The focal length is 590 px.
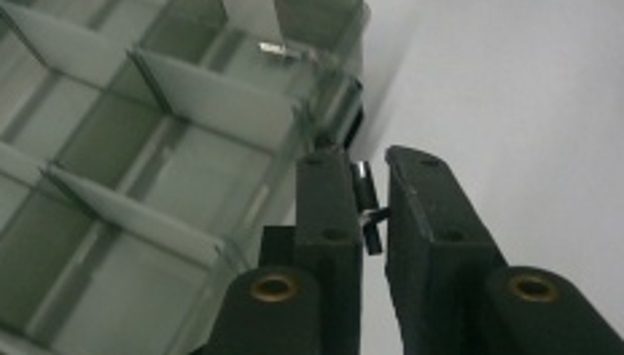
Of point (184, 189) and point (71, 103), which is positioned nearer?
point (184, 189)

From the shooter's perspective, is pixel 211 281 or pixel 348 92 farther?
pixel 348 92

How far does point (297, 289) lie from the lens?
6.9 cm

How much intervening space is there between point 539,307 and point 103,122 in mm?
165

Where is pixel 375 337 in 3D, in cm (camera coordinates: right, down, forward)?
(2.0, 5.0, 18.6)

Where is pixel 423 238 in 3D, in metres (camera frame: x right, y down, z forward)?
(0.015, 0.008, 0.077)

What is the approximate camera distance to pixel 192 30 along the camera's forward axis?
0.223m

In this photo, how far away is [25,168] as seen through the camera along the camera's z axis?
192 millimetres

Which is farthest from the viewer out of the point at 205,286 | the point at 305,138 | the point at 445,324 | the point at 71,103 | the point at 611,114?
the point at 71,103

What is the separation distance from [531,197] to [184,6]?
0.141 meters

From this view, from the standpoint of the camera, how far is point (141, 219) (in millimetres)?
178

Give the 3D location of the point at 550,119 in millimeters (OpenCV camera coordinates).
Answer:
(88, -21, 212)

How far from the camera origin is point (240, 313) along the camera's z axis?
2.55 inches

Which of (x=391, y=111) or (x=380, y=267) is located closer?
(x=380, y=267)

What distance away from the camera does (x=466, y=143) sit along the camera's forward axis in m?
0.212

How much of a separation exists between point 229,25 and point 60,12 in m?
0.077

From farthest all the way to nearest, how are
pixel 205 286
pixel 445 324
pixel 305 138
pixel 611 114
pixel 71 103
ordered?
pixel 71 103 → pixel 611 114 → pixel 305 138 → pixel 205 286 → pixel 445 324

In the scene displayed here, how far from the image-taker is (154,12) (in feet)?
0.839

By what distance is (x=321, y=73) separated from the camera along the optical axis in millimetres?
183

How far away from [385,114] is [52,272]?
13.1 cm

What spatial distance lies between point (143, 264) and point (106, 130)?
4.8 centimetres

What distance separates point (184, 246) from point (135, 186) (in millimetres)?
46

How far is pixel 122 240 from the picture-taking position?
209mm
